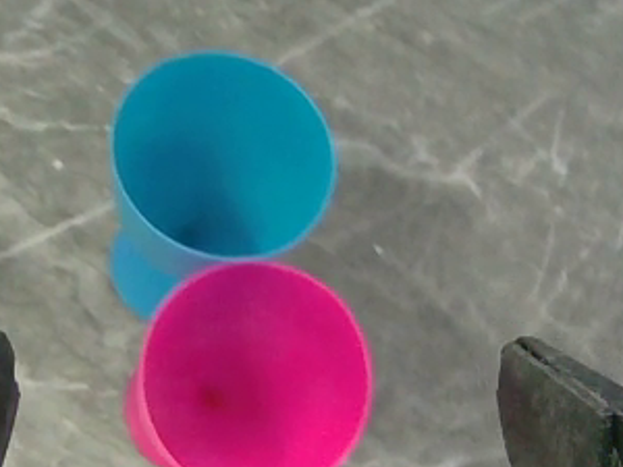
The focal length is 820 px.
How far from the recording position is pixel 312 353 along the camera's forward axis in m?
0.327

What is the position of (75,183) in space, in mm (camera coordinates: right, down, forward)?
(-131, -28, 451)

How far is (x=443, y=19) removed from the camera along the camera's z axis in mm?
543

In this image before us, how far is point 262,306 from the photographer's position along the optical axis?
323 millimetres

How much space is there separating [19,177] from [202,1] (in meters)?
0.156

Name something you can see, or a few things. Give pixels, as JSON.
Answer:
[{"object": "pink glass", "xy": [252, 376]}, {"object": "blue glass", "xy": [225, 165]}]

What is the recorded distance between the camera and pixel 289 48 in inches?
19.98

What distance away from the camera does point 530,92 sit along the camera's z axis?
54.5 centimetres

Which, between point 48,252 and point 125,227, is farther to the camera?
point 48,252

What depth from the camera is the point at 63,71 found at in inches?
18.36

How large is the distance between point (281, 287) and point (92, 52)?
239 mm

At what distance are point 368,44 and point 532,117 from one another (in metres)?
0.118

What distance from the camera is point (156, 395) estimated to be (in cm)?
30.9

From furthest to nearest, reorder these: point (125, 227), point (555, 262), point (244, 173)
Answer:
point (555, 262)
point (244, 173)
point (125, 227)

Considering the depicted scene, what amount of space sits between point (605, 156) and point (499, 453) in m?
0.211

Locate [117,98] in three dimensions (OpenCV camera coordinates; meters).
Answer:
(-0.112, -0.078, 0.471)

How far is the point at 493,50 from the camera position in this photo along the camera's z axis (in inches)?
21.50

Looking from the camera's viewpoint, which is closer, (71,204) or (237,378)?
(237,378)
